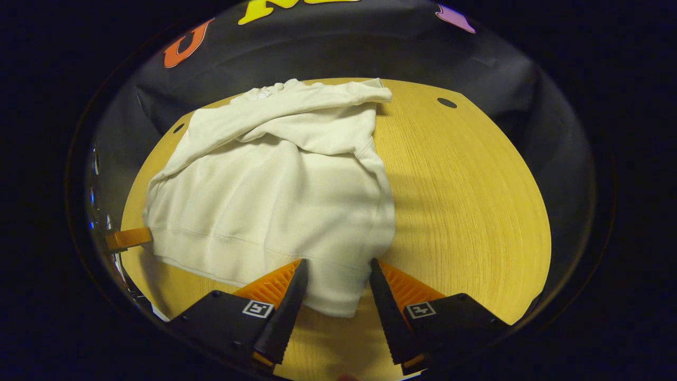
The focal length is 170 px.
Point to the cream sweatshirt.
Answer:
(275, 196)

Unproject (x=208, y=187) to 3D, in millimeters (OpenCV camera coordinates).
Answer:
(-174, -12, 178)

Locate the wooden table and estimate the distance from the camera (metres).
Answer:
[465,201], 0.161 metres

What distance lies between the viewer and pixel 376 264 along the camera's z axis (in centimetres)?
13.0

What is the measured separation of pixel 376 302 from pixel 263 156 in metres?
0.22

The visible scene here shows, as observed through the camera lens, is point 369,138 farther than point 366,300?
Yes

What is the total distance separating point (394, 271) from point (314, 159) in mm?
158

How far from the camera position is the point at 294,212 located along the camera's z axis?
0.15 m

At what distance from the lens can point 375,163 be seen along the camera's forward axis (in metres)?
0.18

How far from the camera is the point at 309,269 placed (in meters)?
0.13

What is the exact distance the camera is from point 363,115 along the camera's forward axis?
0.778 feet

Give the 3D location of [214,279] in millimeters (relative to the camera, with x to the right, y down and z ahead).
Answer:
(-136, 104, 124)

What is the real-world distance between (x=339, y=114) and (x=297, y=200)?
0.16 metres

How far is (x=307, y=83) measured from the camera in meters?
0.39

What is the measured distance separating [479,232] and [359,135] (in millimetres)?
201

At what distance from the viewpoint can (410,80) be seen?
1.236ft

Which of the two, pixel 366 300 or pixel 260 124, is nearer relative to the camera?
pixel 366 300

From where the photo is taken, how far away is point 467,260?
4.93 inches

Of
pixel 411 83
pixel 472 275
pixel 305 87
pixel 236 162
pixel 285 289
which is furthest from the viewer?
pixel 411 83
